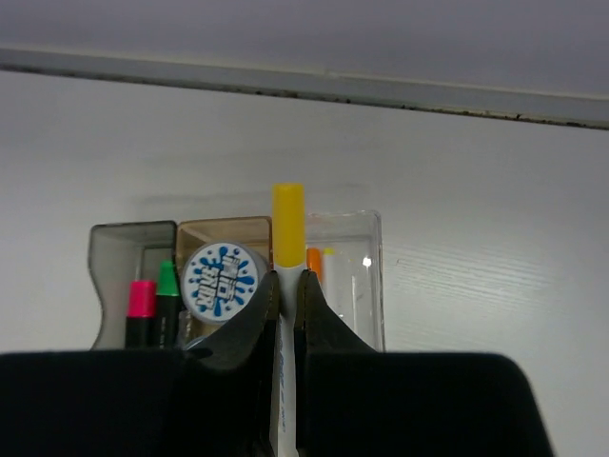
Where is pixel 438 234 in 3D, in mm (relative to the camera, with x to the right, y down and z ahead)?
(115, 3, 329)

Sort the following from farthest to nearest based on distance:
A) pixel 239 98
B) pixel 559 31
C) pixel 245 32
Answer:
pixel 239 98 > pixel 245 32 > pixel 559 31

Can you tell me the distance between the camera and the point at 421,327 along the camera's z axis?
0.316 metres

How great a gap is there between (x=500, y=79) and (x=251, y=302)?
0.348 metres

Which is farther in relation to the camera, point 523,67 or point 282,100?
point 282,100

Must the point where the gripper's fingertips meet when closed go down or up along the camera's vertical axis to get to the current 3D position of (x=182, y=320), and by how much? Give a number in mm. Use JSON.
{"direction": "down", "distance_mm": 54}

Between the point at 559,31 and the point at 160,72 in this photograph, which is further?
the point at 160,72

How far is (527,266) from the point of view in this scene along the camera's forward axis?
311 mm

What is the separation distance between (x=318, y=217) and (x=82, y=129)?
0.294 meters

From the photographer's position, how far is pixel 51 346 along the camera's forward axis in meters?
0.372

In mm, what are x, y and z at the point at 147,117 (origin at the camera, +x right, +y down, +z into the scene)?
(-174, -125, 410)

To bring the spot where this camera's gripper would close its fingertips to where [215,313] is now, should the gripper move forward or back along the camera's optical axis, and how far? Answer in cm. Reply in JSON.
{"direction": "forward", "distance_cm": 12.5}

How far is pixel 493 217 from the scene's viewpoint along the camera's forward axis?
0.324 metres

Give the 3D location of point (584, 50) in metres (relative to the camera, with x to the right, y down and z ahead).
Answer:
(0.222, -0.144, 0.297)

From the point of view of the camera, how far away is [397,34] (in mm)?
323

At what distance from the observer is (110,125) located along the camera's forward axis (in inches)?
16.41

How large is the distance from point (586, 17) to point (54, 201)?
0.513 m

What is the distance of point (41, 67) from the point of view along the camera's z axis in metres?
0.461

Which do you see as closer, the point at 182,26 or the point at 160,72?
the point at 182,26

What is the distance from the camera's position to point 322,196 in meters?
0.355

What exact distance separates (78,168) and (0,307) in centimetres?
16.8

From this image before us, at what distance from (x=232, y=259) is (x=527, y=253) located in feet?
0.796

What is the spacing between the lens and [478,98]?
1.158 ft

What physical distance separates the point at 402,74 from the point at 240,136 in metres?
0.174

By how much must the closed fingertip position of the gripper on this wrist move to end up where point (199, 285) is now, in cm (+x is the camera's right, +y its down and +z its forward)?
(-7.5, 2.1, 13.2)

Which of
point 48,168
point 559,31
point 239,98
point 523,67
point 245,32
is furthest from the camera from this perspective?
point 48,168

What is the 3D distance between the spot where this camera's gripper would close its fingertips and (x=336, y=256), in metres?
0.192
